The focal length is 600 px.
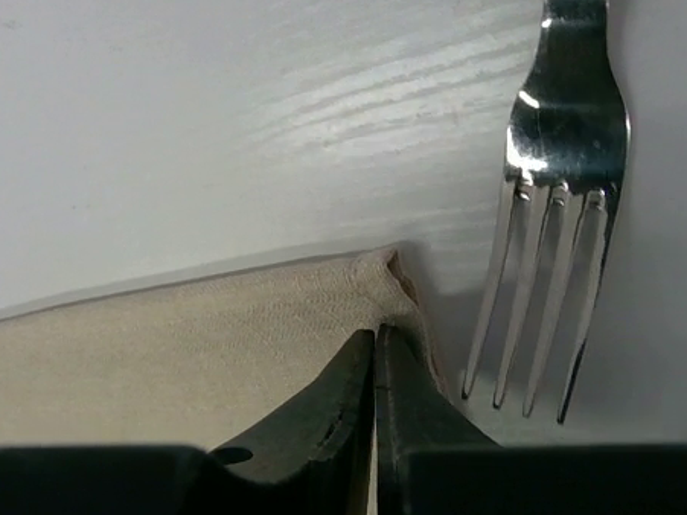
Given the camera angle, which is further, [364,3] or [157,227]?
[157,227]

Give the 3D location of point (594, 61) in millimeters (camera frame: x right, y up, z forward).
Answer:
(46, 36, 105)

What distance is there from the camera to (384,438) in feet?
0.270

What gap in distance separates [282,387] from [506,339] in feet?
0.229

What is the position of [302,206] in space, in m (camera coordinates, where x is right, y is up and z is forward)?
(-0.010, 0.013, 0.152)

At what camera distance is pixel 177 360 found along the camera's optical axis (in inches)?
7.68

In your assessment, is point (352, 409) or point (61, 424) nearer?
point (352, 409)

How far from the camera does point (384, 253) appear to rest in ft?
0.465

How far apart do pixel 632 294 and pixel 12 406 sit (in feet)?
0.802

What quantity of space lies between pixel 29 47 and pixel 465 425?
0.169m

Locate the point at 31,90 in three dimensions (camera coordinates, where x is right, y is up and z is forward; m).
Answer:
(-0.093, 0.050, 0.189)

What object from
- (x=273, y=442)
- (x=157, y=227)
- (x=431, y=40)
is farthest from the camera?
(x=157, y=227)

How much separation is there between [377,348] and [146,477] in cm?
9.7

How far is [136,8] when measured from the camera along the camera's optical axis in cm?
15.8

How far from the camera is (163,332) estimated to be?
0.638ft

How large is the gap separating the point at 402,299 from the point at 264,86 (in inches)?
2.39

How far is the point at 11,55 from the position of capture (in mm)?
188

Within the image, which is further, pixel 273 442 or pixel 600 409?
pixel 600 409

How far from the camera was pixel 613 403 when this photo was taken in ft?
0.419

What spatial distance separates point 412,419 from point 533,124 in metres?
0.063

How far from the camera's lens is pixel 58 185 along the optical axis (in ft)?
0.647

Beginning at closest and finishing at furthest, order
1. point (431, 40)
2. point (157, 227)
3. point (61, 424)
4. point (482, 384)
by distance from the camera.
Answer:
1. point (431, 40)
2. point (482, 384)
3. point (157, 227)
4. point (61, 424)

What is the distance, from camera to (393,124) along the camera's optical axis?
0.133 meters
